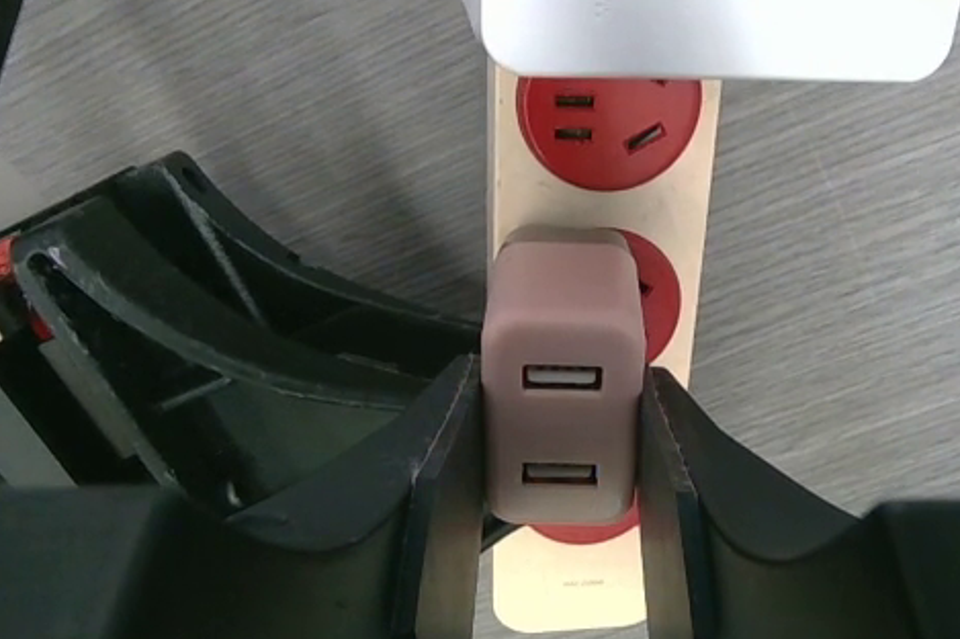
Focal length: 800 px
Can u tell how long the plug near 563,349 is
In cm, please. Just the number.
=> 5.4
The plug near 563,349 width (cm)? Just the number.
=> 2.5
From where this photo was taken, how far away is the plug near 563,349 (cm)? Just the number.
=> 12.3
